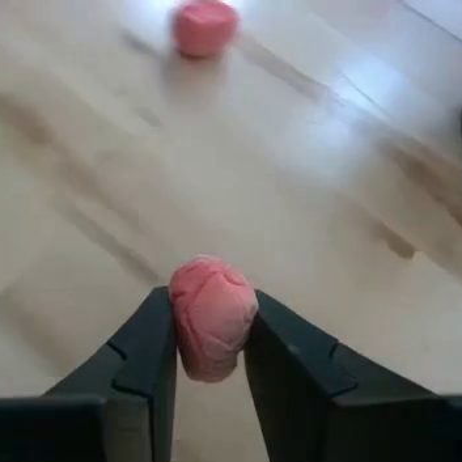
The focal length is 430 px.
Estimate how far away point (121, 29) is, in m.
0.199
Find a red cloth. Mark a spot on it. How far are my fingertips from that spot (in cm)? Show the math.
Where the fingertips would meet: pixel (219, 305), depth ≈ 10.9 cm
Red cloth: pixel (211, 292), depth ≈ 9.2 cm
Forward = object depth − fingertip depth = 9.2 − 10.9 = -1.7 cm
Right of the fingertips ≈ -0.4 cm
Down from the fingertips ≈ -0.6 cm
Distance = √(forward² + right² + down²) = √((-1.7)² + (-0.4)² + (-0.6)²) = 1.8 cm
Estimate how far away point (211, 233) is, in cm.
16.5
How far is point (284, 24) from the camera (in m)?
0.221
